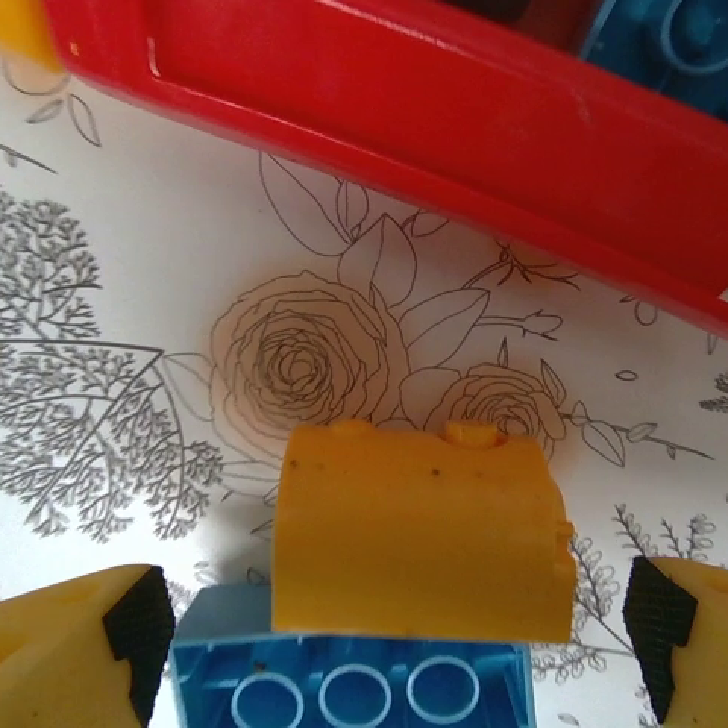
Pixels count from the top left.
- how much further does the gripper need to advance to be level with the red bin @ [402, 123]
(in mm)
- 15 mm
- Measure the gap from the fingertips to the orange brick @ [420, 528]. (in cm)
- 1.0 cm
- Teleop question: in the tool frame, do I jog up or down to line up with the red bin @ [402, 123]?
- Up
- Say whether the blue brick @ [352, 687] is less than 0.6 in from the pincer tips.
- No
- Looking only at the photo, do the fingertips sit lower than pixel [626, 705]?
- No
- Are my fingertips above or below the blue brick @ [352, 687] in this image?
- Above
